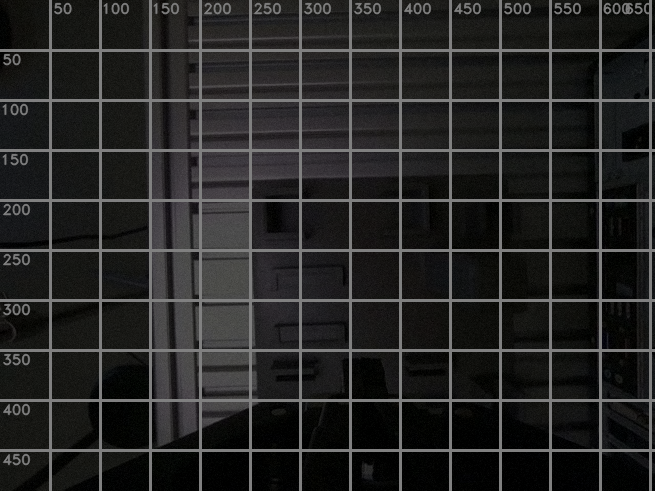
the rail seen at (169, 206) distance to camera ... 34.7 cm
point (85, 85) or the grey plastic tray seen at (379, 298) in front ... the grey plastic tray seen at (379, 298)
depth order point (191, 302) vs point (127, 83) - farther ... point (127, 83)
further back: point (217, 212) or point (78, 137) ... point (78, 137)
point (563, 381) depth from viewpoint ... 34.6 cm
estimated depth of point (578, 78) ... 34.0 cm
